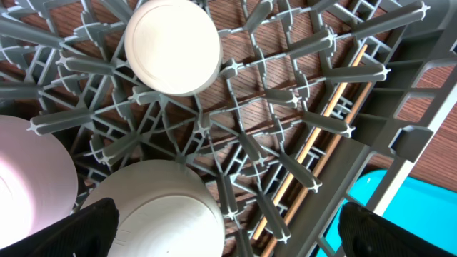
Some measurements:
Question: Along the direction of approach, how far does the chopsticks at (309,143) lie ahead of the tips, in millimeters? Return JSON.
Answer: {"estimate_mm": 153}

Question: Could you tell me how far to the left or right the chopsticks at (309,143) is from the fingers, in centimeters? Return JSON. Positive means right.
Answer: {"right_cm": 8.9}

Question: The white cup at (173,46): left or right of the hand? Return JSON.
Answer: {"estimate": "left"}

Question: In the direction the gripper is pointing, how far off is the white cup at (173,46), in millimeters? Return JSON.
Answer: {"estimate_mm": 73}

